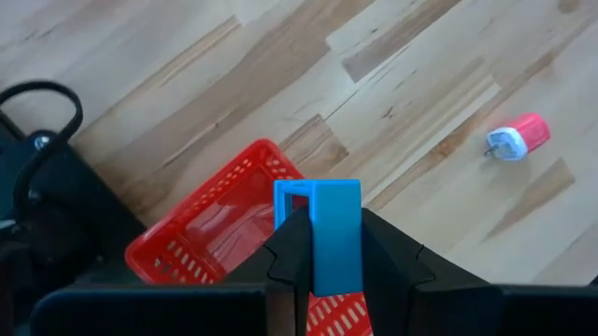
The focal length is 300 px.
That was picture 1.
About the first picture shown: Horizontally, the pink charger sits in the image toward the right.
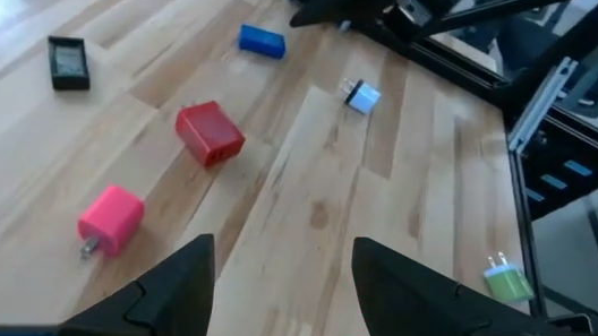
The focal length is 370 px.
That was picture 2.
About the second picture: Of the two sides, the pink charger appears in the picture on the left.
